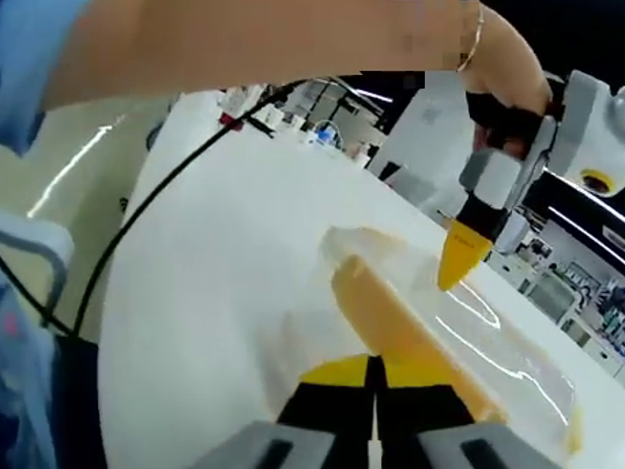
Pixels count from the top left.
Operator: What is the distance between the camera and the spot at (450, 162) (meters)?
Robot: 2.790
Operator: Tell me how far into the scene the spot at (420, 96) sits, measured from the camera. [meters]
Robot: 3.373
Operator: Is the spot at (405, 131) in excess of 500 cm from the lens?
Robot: No
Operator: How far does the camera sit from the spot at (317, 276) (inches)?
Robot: 11.3
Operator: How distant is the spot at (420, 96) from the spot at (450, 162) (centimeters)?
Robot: 125.5
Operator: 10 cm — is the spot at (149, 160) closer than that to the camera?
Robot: No
